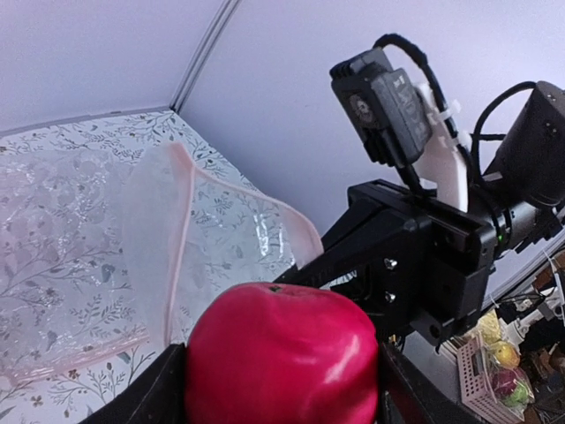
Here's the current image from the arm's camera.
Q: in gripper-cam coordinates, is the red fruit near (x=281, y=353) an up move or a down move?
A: up
